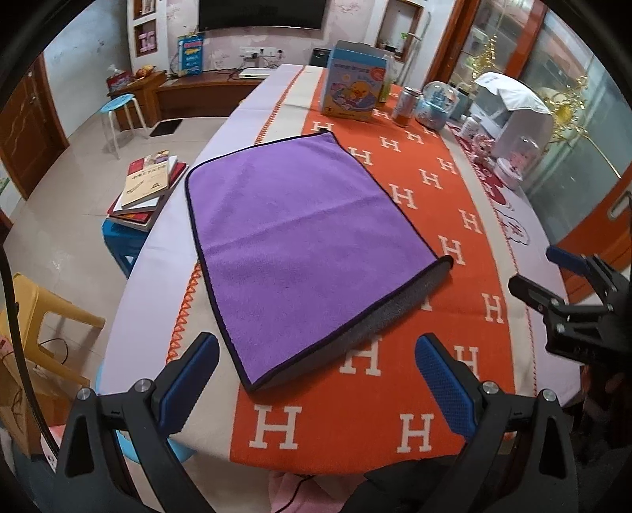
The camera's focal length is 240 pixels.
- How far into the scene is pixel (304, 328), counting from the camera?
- about 241 mm
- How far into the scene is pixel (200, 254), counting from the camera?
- about 262 mm
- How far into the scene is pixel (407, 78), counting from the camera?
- about 1441 mm
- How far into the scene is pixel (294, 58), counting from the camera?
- about 1528 mm
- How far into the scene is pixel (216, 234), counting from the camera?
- about 278 mm
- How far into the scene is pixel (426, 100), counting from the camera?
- about 520 mm
